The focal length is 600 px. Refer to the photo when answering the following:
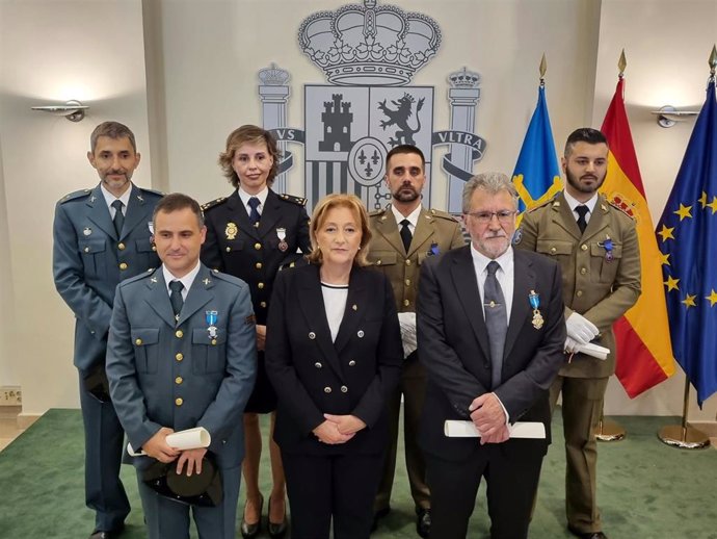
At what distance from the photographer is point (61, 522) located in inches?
115

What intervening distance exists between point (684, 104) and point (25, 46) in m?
4.30

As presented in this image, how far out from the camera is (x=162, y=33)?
4160 millimetres

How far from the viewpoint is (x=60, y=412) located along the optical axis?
13.9 feet

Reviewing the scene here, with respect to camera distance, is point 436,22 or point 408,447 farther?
point 436,22

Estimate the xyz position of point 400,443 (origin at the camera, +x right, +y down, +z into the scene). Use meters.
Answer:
(0.27, 1.12, 3.88)

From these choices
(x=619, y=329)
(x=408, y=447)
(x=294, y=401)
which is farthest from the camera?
(x=619, y=329)

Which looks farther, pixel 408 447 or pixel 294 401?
pixel 408 447

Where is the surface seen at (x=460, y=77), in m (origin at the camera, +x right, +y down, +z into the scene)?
(0.71, -1.33, 4.18)

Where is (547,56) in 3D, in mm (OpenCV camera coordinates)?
(1306, -1472, 4180)

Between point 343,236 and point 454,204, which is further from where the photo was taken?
point 454,204

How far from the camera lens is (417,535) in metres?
2.78

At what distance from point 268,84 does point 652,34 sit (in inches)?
101

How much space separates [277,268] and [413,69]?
7.24ft

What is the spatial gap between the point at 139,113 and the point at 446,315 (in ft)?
9.32

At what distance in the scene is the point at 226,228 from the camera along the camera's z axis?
2.58m

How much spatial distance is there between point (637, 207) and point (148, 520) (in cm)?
325

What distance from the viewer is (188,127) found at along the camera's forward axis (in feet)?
14.0

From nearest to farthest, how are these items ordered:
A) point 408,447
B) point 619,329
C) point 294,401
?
point 294,401
point 408,447
point 619,329

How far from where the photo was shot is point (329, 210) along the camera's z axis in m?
2.12

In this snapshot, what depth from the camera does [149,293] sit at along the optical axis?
6.74 feet

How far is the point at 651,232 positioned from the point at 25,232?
13.4 feet

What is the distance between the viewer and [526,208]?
13.0ft
